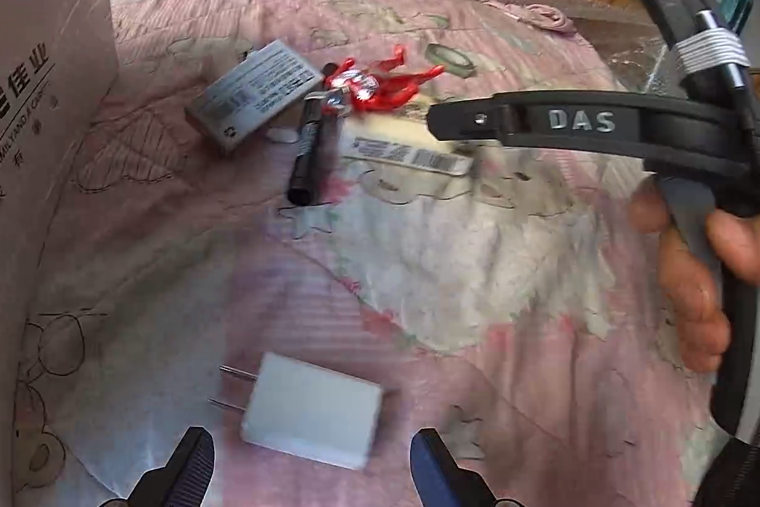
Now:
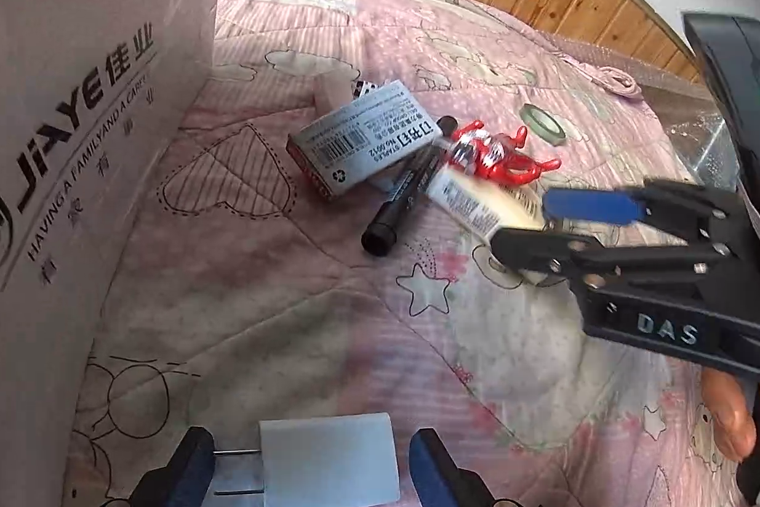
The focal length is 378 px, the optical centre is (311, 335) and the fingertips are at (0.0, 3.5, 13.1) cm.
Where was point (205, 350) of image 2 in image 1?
[109, 293]
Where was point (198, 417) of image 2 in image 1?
[106, 350]
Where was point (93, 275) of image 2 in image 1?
[21, 252]
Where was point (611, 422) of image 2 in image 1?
[540, 322]
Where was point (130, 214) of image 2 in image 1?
[49, 200]
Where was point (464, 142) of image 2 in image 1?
[340, 84]
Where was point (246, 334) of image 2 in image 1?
[140, 275]
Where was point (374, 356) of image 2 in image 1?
[256, 276]
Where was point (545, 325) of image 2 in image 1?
[445, 234]
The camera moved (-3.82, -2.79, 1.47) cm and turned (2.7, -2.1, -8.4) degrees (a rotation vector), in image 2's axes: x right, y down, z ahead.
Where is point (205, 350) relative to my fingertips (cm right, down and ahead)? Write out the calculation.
In image 1: (109, 293)
Lens distortion: too large to triangulate
Depth ≈ 13.4 cm
Right of the camera = (x - centre x) * depth / focal length = (205 - 311) * 13.4 / 378 = -3.8 cm
Down from the camera = (y - centre y) * depth / focal length = (350 - 335) * 13.4 / 378 = 0.5 cm
From the fingertips = (right, down, depth) - fingertips = (-3.8, 0.5, 13.4) - (0.0, 3.5, 13.1) = (-3.8, -3.0, 0.3) cm
Between the fingers? no
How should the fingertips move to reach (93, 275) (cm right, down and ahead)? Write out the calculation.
In image 1: (21, 252)
Lens distortion: too large to triangulate
Depth ≈ 11.7 cm
Right of the camera ≈ -7.7 cm
Down from the camera ≈ -2.1 cm
From the fingertips = (right, down, depth) - fingertips = (-7.7, -2.1, 11.7) - (0.0, 3.5, 13.1) = (-7.7, -5.6, -1.4) cm
Between the fingers? no
